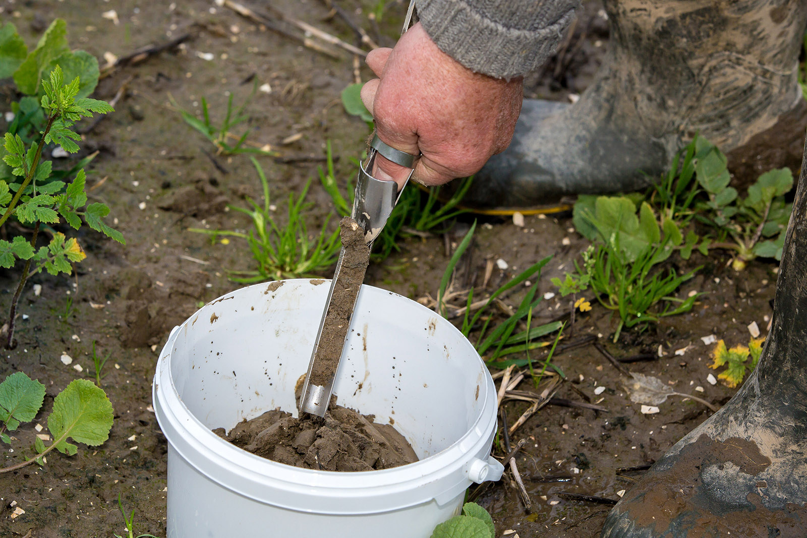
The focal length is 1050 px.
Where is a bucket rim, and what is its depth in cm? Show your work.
Location: (298, 477)
Opposite edges: (160, 423), (486, 450)
Size in pixels = sqrt((486 - 160)**2 + (450 - 423)**2) = 327 px
True size ~ 23.7 cm
Distance = focal length * true size / size in pixels = 1050 * 23.7 / 327 = 76.1 cm
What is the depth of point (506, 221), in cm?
122.6
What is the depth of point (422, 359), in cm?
93.5
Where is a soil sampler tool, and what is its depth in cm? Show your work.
Location: (351, 273)
Opposite edges: (307, 411), (390, 146)
Size in pixels = sqrt((390 - 307)**2 + (411 - 146)**2) = 278 px
True size ~ 22.7 cm
Distance = focal length * true size / size in pixels = 1050 * 22.7 / 278 = 85.7 cm
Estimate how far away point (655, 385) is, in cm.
101.0
